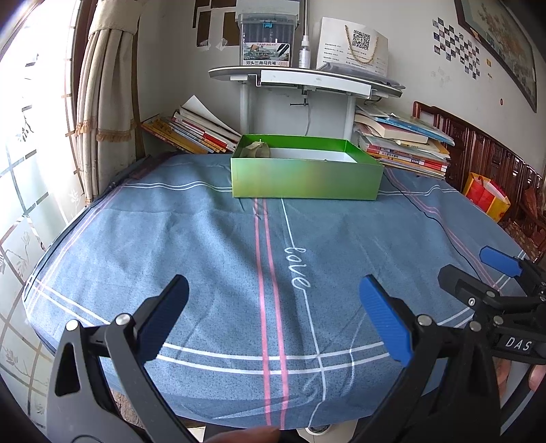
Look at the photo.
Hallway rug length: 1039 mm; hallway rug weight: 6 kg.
Question: If I'm looking through this camera, how far away is the blue cloth at [212, 258] in inches? Round it. Tell me briefly.
Answer: Approximately 9 in.

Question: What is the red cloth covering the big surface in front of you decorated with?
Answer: The cloth is blue, with pink and white stripes.

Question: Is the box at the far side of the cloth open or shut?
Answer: It is open at the top.

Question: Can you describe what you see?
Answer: A large striped cloth covers a broad surface with a box and stacks of books or papers at its far side, a raised white stand behind them, a curtain on the left and black gripper parts in the foreground.

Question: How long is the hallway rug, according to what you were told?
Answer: 1039 mm

Question: If you measured from the camera, would the green box at [305, 180] or the surface at [224, 125] be closer? Answer in a sentence.
Answer: That would be the green box at [305, 180].

Question: Please tell me the depth of the point at [307, 77] as seen from the camera. In inches, please. Round it. Tell me briefly.
Answer: Estimated at 14 in.

